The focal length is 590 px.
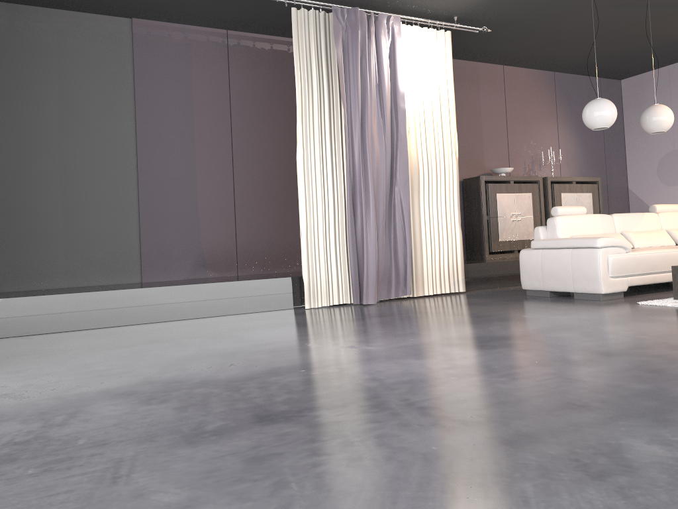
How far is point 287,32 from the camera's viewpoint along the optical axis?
6.62m

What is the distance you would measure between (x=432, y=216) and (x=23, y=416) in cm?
461

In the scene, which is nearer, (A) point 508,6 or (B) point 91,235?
(B) point 91,235

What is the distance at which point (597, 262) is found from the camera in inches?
194

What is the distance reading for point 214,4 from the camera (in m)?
5.76

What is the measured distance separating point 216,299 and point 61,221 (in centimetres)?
176

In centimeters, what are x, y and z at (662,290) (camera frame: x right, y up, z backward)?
(305, -61, -553)

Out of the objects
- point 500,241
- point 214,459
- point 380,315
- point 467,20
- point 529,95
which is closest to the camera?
point 214,459

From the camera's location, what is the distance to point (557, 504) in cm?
124

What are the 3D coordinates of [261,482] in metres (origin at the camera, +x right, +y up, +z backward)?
(-0.19, -0.63, -1.44)

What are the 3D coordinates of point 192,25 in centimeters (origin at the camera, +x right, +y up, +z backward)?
(-157, 214, -627)

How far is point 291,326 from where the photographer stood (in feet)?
14.1

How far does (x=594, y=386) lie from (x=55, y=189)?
510cm

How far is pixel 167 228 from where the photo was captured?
6.04 metres

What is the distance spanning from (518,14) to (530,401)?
17.8ft

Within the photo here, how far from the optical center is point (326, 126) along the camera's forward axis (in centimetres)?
565

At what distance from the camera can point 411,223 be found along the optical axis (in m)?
6.01

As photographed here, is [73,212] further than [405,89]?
No

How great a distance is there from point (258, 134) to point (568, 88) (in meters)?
5.05

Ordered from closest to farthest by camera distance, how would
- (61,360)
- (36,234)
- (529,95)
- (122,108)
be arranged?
(61,360), (36,234), (122,108), (529,95)

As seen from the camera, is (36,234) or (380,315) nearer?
(380,315)

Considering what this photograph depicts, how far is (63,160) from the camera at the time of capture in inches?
222

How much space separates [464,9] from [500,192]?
7.99 ft
